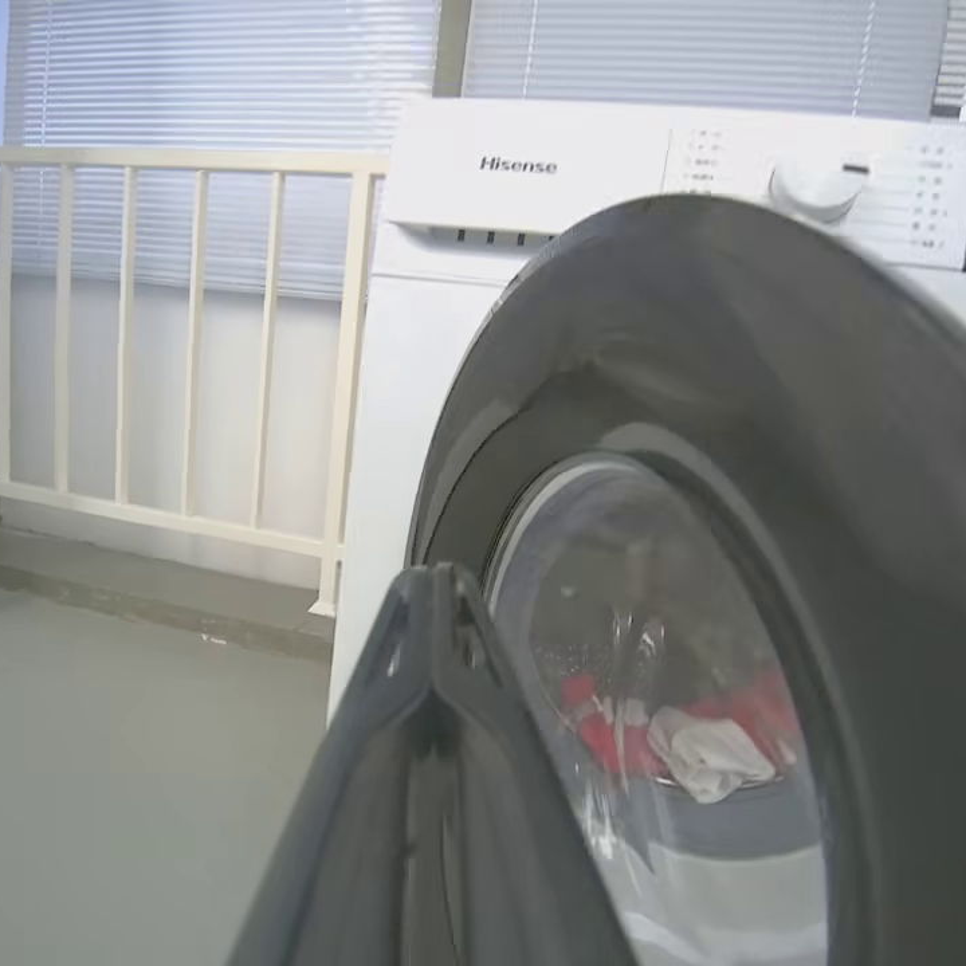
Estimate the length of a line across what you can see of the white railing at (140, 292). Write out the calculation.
Real span ~ 73.6 cm
Opposite edges: (115, 519), (157, 149)
Span in the image = sqrt((157 - 115)**2 + (519 - 149)**2) = 372 px
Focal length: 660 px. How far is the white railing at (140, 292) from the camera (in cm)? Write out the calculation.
Distance = focal length * real span / span in the image = 660 * 73.6 / 372 = 130.6 cm
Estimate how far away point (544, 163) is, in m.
0.450
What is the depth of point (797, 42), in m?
1.077
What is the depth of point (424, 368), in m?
0.478
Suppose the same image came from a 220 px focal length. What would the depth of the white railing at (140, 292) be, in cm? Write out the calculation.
Distance = focal length * real span / span in the image = 220 * 73.6 / 372 = 43.5 cm
